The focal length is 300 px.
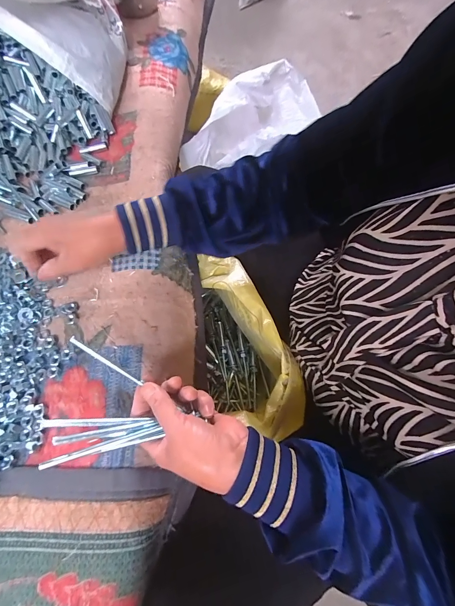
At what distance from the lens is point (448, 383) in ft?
0.66

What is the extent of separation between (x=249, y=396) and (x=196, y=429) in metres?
0.27

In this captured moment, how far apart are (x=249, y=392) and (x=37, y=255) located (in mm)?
379

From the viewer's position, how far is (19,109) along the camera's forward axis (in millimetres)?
483

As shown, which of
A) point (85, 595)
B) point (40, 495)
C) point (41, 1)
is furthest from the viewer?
point (41, 1)

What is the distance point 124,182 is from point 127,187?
14 mm

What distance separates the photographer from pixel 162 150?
0.48 meters

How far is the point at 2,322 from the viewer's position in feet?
1.18

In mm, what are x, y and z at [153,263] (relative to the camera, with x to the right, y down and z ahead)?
(-100, -54, 399)

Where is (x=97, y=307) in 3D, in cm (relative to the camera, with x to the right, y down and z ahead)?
(-16.7, 0.6, 37.8)

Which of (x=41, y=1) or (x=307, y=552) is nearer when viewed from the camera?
(x=307, y=552)

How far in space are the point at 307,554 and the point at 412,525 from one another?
87 mm

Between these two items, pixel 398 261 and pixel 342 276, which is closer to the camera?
pixel 398 261

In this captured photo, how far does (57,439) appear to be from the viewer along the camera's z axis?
264 mm

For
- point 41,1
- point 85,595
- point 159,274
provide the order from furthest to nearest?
point 41,1
point 159,274
point 85,595

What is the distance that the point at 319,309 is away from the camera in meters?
0.39

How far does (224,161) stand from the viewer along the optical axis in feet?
1.88

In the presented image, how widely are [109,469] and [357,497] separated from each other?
23.0 cm

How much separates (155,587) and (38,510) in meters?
0.14

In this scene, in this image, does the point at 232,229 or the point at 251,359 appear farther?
the point at 251,359

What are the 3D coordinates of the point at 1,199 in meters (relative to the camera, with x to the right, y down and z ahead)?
(-0.341, -0.156, 0.442)

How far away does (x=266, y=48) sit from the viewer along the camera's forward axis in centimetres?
161.3

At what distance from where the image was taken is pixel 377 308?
0.817ft
